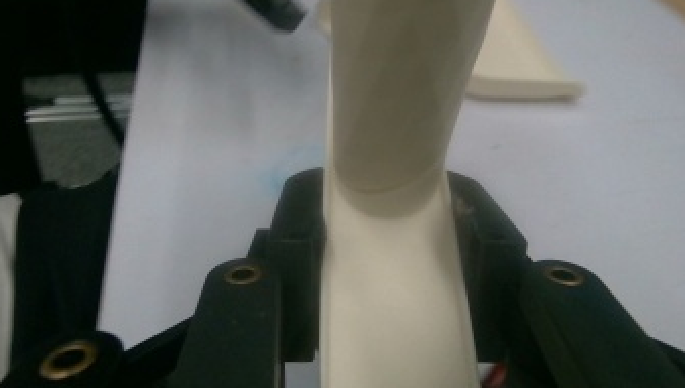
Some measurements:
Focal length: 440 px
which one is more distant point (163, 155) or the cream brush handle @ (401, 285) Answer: Point (163, 155) is further away.
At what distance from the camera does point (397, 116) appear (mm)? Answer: About 81 millimeters from the camera.
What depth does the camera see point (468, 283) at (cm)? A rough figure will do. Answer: Close to 8 centimeters.
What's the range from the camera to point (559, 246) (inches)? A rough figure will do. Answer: It's about 9 inches away.
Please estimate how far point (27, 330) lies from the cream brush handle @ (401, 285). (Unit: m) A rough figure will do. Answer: They're about 0.23 meters apart.
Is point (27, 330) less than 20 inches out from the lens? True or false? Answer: True
